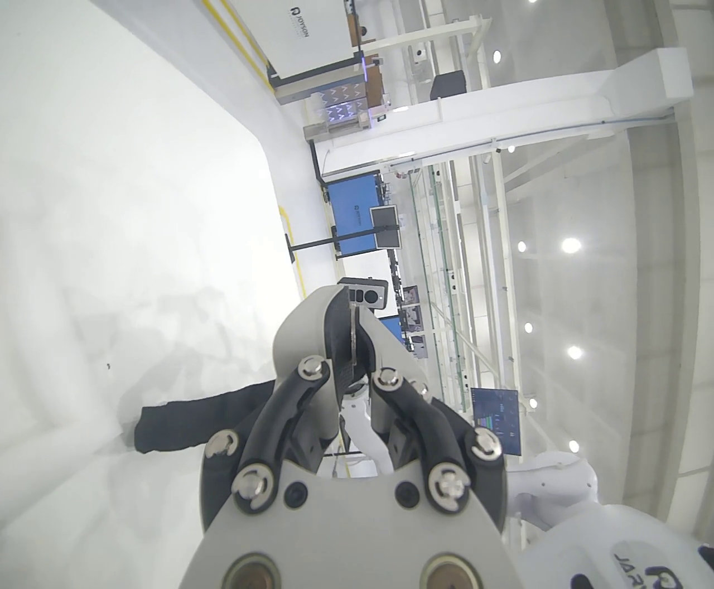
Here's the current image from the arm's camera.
Q: How much further from the lens than the key at x=352, y=334 is point x=126, y=461 (centimeters)?
A: 7.8 centimetres.
Q: Compare point x=212, y=102 with point x=463, y=247: which one is closer to the camera?
A: Point x=212, y=102.
Q: From the camera, how far is point x=397, y=54 (centimeters)?
A: 421.9 centimetres.
